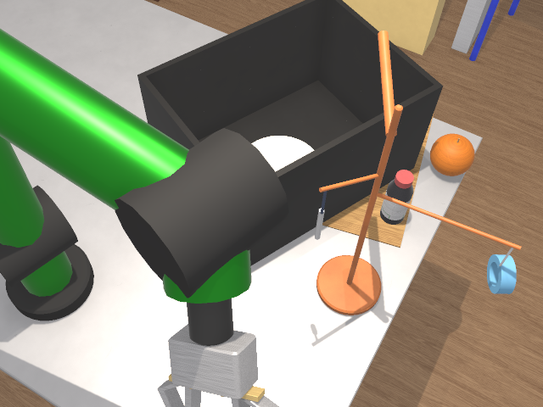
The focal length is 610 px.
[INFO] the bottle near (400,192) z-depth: 103.2 cm
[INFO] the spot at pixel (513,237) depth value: 212.4 cm
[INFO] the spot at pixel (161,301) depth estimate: 101.2 cm
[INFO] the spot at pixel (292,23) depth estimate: 112.0 cm
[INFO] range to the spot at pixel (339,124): 123.4 cm
